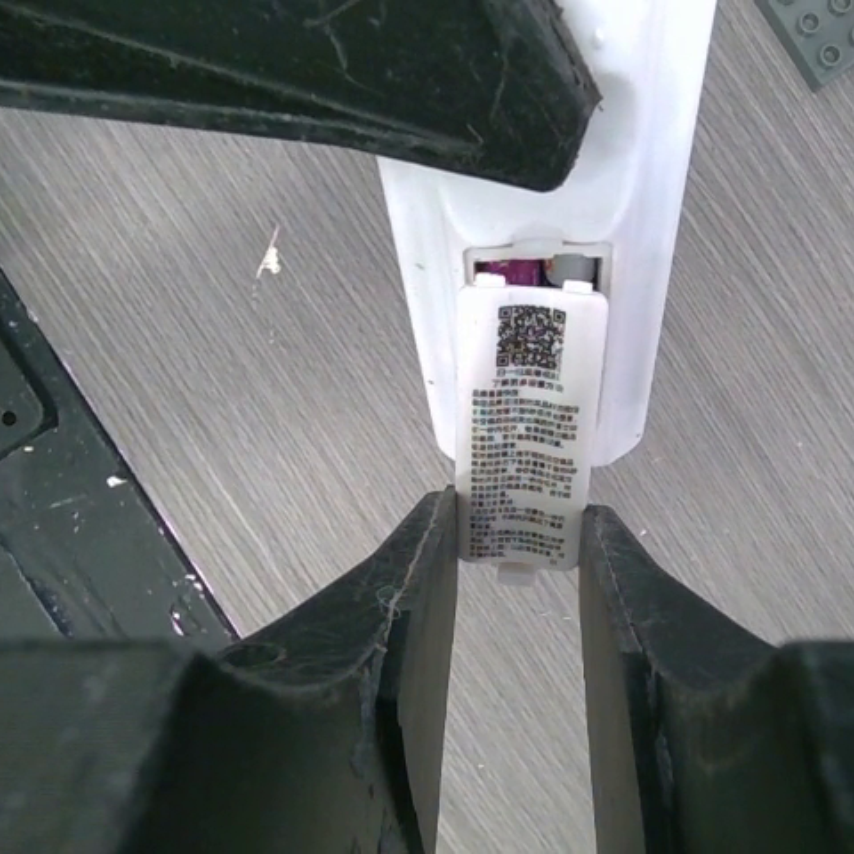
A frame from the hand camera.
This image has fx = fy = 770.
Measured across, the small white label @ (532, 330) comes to 2.3cm.
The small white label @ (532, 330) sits 12.1cm from the camera.
